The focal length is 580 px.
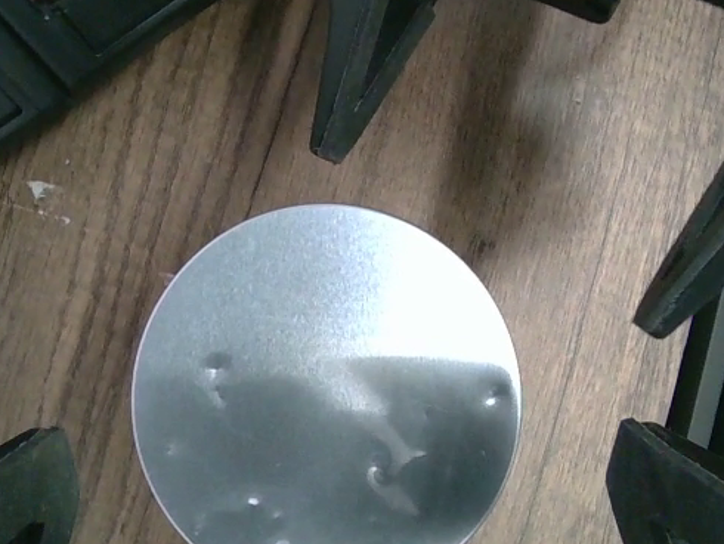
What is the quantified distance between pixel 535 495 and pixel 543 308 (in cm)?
7.1

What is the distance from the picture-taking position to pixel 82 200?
22.4 centimetres

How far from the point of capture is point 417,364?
12.2cm

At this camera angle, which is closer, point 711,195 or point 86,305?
point 711,195

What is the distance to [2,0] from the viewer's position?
6.59 inches

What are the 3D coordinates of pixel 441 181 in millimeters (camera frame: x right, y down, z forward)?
(31, -36, 229)

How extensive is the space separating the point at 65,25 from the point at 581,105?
0.192m

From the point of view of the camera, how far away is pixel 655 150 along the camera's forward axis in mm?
232

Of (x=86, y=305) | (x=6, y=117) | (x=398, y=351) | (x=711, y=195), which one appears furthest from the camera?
(x=86, y=305)

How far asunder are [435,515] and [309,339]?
4.5 cm

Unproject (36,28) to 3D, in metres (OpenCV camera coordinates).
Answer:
(-0.104, -0.077, 0.176)

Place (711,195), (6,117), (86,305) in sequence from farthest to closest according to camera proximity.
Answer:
(86,305)
(6,117)
(711,195)

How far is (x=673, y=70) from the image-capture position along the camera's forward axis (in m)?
0.234

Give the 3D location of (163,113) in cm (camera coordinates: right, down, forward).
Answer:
(-8.0, -6.4, 22.6)

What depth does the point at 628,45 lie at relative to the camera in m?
0.233

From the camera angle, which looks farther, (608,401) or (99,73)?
(608,401)

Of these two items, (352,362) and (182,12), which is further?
(182,12)

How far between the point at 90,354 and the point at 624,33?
9.77 inches

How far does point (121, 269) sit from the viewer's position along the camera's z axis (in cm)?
22.4

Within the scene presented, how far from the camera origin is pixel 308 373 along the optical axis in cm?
12.3

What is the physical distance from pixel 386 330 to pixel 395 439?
0.078 ft

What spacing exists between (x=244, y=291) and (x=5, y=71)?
12.9cm

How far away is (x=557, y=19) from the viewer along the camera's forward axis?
233 mm
